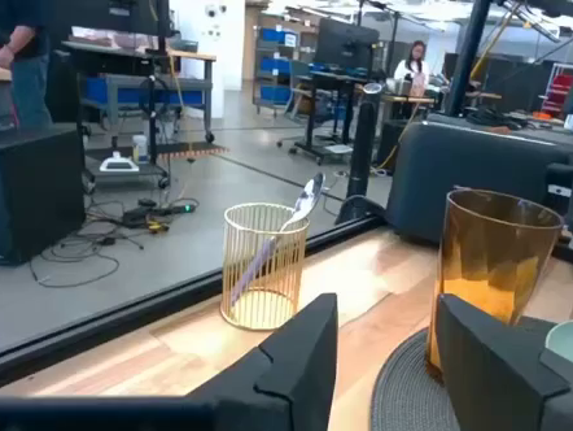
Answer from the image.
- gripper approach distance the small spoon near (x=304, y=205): 0.293m
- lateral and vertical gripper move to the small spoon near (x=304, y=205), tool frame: Left 0.055m and down 0.053m
